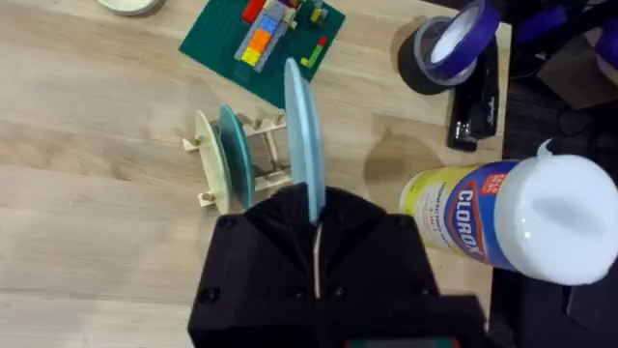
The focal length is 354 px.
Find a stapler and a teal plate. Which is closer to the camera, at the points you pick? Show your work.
Stapler: pixel (474, 107), depth ≈ 47.9 cm
Teal plate: pixel (234, 153), depth ≈ 35.3 cm
Compare the depths: 35.3 < 47.9
Answer: teal plate
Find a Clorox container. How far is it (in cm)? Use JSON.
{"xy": [502, 222], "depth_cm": 29.6}
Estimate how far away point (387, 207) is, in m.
0.482
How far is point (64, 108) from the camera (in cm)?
40.4
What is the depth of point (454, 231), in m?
0.362
